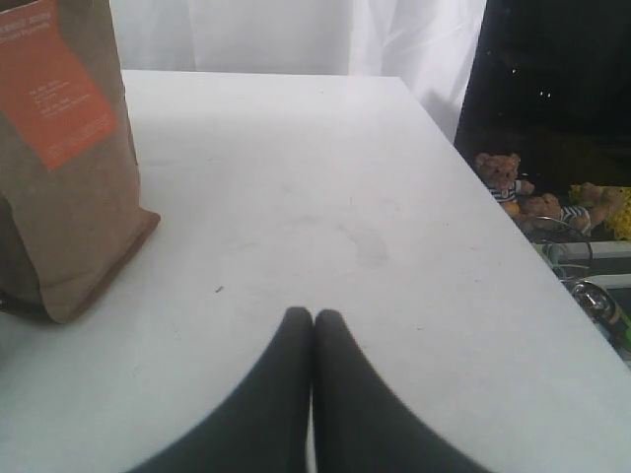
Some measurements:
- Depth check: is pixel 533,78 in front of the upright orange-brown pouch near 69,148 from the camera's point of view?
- no
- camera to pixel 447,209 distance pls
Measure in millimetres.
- approximately 433 mm
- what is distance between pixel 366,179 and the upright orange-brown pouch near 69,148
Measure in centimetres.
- approximately 26.5 cm
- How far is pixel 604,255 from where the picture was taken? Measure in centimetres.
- approximately 79.9 cm
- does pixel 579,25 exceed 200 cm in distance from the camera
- no
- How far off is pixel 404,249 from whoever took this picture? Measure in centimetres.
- approximately 38.3 cm
